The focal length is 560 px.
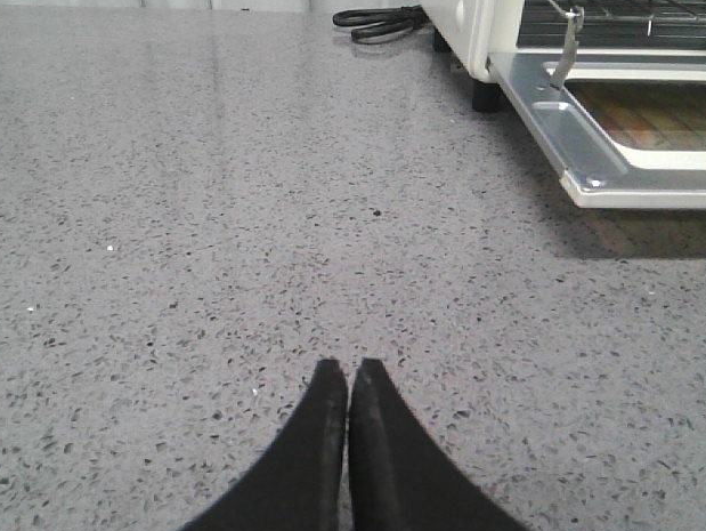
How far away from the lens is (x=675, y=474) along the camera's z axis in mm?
157

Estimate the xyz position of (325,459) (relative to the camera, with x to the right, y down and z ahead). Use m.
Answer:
(-0.004, 0.026, 0.078)

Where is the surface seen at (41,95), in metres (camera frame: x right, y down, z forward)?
(-0.208, -0.114, 0.374)

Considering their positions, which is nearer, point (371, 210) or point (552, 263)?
point (552, 263)

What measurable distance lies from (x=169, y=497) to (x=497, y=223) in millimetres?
176

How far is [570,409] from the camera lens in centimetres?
17.4

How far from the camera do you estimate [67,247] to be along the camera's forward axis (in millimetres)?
235

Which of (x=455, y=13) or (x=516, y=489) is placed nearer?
(x=516, y=489)

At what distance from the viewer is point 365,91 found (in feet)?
1.297

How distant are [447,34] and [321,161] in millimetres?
157

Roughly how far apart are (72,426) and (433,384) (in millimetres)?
108

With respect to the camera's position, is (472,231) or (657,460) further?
(472,231)

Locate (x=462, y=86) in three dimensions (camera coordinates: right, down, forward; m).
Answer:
(0.080, -0.131, 0.408)

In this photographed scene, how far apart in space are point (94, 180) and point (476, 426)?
22.0cm

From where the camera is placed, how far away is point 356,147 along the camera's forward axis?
32.0 centimetres

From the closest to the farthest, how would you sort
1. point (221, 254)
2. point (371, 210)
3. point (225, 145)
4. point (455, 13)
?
point (221, 254)
point (371, 210)
point (225, 145)
point (455, 13)

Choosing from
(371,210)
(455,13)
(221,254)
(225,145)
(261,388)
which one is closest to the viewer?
(261,388)

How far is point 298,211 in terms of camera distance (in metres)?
0.261

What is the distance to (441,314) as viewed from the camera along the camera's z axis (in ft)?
0.678

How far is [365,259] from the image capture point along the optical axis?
0.762ft

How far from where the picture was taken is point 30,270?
221mm

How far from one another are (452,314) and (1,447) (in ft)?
0.477

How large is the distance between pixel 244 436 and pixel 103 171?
7.35 inches
